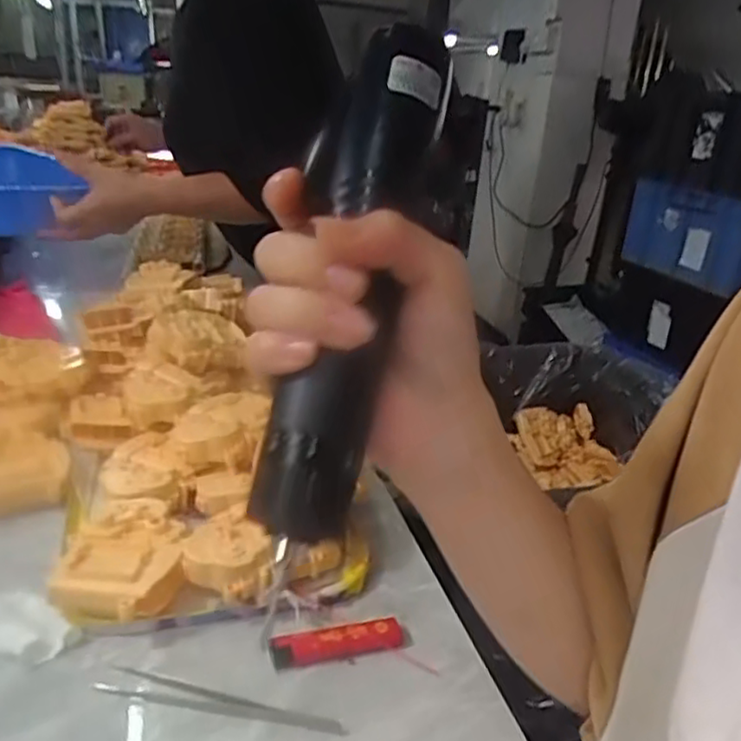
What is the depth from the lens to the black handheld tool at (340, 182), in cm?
24.2
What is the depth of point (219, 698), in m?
0.357
